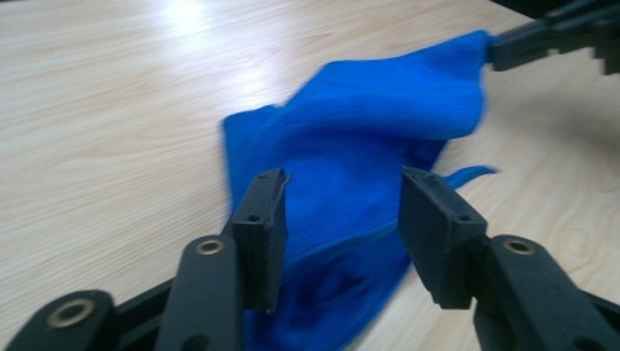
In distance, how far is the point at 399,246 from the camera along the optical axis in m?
0.172

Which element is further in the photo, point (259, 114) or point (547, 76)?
point (547, 76)

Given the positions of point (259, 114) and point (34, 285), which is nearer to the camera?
point (34, 285)

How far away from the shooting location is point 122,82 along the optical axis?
24.2 centimetres

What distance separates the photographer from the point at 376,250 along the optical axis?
0.552 ft

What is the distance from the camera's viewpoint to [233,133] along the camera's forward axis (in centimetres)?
21.3

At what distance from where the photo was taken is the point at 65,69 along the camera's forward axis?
0.244 meters

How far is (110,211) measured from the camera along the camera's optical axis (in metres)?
0.170

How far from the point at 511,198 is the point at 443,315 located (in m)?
0.107

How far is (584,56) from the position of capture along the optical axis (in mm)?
394

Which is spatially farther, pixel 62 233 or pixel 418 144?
pixel 418 144

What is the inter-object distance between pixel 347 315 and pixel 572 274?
0.140m

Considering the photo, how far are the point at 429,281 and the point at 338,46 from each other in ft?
0.953

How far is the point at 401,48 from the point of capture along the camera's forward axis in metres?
0.338

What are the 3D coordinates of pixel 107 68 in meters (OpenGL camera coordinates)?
(-0.162, 0.086, -0.252)

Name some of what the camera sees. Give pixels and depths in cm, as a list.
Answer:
- blue cloth [351, 146]: 19.0 cm

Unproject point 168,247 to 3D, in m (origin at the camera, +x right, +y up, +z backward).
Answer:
(-0.072, -0.037, -0.161)

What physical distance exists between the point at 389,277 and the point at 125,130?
190 millimetres
